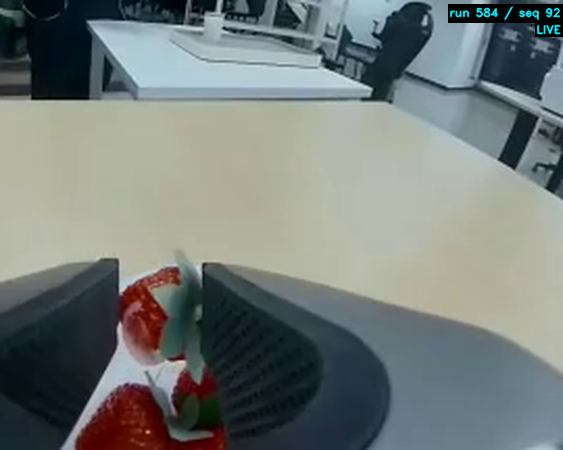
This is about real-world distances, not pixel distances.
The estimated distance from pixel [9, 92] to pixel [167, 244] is 246.3 cm.
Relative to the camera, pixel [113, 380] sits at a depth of 13.1 cm.
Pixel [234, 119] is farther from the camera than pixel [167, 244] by 20.1 cm.
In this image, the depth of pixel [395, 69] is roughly 182.5 cm.
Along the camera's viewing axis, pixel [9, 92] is 156.5 cm out.
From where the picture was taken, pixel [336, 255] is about 26.1 cm away.
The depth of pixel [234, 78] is 55.7 cm.
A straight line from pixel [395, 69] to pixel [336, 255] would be 193.4 cm long.
